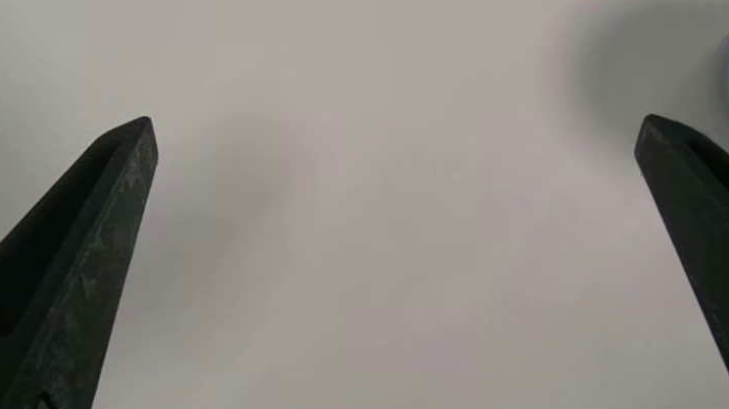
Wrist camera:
Prompt: Depth to the spot at pixel 348,241, please. Report lengths in cm. Leave out the unit.
Response: 29.0

Prompt: Report the depth value at the spot at pixel 123,176. Report lengths in cm. Leave out the unit.
Response: 10.3

Prompt: How much distance separates the camera from the spot at pixel 278,271 in cm? Leave out the unit.
Response: 29.2

Prompt: Depth estimate for the spot at pixel 198,326, please. Report lengths in cm. Leave out the unit.
Response: 29.5

Prompt: Tell me the distance from the viewpoint to the spot at pixel 403,331. Report lengths in cm. Leave out the unit.
Response: 29.3

Prompt: The spot at pixel 528,117 is less than 45 centimeters from camera, true? (yes/no)
Response: yes

Prompt: Give me the range from the camera to the spot at pixel 239,279. Report lengths in cm. Leave out the unit.
Response: 29.2

